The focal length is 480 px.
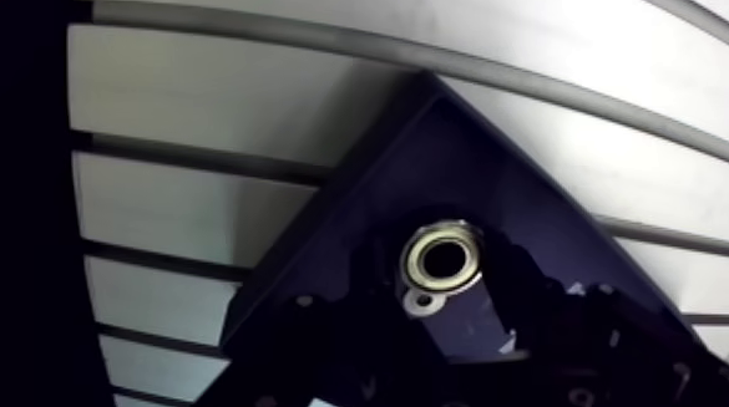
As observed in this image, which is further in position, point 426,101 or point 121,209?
point 121,209

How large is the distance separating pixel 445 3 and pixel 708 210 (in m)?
0.166

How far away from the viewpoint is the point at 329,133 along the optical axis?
0.542ft

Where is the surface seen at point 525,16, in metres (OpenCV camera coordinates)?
(0.055, -0.064, 0.148)

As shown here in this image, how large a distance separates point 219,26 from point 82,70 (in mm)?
54

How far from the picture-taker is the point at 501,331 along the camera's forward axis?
0.208 meters

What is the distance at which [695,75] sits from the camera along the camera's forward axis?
0.520 ft

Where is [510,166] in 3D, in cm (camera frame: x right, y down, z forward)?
(5.3, -1.4, 17.0)

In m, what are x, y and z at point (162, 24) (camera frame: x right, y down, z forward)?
(-0.070, -0.063, 0.147)

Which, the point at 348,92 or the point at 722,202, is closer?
the point at 348,92

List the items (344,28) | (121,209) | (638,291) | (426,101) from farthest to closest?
1. (638,291)
2. (121,209)
3. (344,28)
4. (426,101)

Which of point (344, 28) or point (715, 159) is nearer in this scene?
point (344, 28)

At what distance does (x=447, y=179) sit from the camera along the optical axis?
0.171 m

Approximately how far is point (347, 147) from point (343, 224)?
2.8cm

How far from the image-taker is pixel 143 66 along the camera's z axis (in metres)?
0.148

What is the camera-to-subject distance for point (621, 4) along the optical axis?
14.5 cm

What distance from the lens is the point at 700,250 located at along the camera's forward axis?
20.8 cm

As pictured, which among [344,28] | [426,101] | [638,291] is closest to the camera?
[426,101]

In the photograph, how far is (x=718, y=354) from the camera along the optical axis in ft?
0.832

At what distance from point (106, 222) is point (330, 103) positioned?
10.4cm

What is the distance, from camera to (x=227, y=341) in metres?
0.167

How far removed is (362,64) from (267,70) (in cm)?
3.2

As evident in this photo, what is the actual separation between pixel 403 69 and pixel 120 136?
109mm
